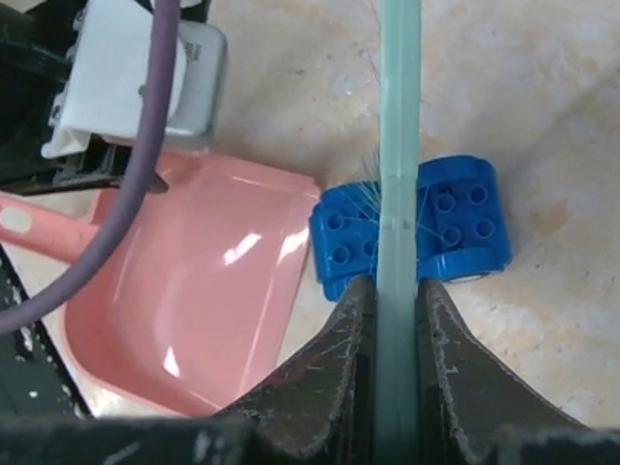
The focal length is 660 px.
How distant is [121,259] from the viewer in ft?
1.38

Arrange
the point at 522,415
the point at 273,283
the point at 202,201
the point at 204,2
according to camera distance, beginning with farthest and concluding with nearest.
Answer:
the point at 202,201 > the point at 273,283 > the point at 204,2 > the point at 522,415

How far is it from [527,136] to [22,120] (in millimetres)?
218

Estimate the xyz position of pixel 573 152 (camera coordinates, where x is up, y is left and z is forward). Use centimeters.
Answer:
(3.8, -12.4, 29.7)

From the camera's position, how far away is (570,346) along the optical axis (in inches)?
11.39

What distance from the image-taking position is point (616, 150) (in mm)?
287

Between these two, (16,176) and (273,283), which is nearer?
(16,176)

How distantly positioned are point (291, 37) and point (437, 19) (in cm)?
8.8

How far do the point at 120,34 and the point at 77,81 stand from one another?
0.067ft

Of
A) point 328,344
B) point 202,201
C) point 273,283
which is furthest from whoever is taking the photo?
point 202,201

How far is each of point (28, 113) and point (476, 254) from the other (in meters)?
0.19

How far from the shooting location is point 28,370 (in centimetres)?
45.1

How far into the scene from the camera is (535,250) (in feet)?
0.99

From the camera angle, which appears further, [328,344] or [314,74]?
[314,74]

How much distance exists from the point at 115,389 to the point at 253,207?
0.412 ft

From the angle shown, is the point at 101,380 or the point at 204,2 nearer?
the point at 204,2

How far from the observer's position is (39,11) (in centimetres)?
28.7

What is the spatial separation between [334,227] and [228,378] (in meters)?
0.12

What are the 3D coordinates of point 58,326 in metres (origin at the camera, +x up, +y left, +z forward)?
(-0.058, 0.153, 0.445)

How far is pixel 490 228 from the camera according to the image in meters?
0.29

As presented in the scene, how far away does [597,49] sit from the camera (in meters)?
0.30

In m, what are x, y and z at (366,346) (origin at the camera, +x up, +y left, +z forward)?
(-0.018, -0.009, 0.105)

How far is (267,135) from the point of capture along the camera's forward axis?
385 mm
